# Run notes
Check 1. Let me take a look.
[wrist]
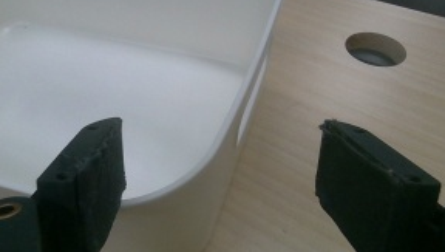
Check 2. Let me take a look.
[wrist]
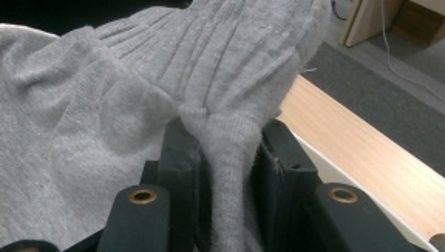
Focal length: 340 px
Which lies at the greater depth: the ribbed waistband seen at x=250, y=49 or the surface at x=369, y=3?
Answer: The surface at x=369, y=3.
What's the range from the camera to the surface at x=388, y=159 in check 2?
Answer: Roughly 43.3cm.
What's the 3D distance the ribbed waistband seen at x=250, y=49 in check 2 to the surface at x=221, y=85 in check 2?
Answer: Roughly 1.3cm.
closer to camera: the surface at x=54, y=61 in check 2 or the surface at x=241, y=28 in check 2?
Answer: The surface at x=241, y=28 in check 2.
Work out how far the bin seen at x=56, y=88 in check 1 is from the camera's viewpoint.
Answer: Roughly 25.4cm.
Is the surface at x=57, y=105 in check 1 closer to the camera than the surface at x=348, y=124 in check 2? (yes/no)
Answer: Yes.
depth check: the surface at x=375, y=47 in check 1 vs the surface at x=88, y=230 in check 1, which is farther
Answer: The surface at x=375, y=47 in check 1.
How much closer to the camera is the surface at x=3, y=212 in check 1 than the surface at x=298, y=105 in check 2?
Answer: 42.5cm.
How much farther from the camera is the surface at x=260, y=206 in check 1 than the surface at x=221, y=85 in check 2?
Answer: 11.0cm.
